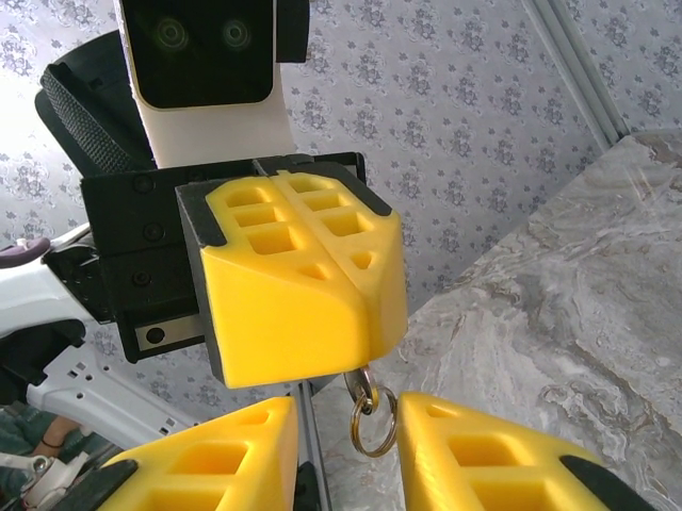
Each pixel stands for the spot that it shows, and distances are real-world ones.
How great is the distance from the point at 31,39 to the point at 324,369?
0.72 meters

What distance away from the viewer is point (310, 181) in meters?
0.12

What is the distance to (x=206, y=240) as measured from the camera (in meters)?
0.09

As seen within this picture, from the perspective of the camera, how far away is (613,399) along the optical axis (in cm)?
37.1

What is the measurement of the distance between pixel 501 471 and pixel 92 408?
430 millimetres

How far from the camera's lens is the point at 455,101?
0.71m

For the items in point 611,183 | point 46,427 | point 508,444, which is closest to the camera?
point 508,444

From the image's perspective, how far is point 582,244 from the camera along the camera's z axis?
56.3 centimetres

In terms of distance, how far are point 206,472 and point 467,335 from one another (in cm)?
54.2

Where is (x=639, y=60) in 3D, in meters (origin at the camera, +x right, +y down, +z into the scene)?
(0.453, -0.299, 0.628)

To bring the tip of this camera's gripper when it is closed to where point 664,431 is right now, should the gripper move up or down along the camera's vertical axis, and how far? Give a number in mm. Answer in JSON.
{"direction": "down", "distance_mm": 104}

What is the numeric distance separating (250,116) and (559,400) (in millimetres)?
407

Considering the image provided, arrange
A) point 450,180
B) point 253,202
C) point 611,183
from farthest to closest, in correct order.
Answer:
point 450,180 → point 611,183 → point 253,202

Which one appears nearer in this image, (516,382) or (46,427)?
(516,382)

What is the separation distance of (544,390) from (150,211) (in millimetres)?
428

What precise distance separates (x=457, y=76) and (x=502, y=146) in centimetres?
14.8

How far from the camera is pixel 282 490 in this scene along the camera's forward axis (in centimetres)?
7.5

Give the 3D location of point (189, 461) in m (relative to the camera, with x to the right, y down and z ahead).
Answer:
(-0.026, 0.035, 0.069)

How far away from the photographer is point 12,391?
37.4 cm

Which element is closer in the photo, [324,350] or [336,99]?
[324,350]

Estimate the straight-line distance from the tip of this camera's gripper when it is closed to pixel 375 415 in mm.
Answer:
513

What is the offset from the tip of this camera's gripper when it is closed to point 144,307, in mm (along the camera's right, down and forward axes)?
(-66, -18, 44)

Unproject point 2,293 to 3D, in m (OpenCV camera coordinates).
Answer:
(-0.250, 0.027, 0.303)

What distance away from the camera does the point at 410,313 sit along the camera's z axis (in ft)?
2.57

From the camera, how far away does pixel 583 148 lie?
30.37 inches

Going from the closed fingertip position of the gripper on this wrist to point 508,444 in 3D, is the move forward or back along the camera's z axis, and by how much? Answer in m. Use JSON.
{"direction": "back", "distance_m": 0.024}

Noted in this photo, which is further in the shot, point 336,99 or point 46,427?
point 336,99
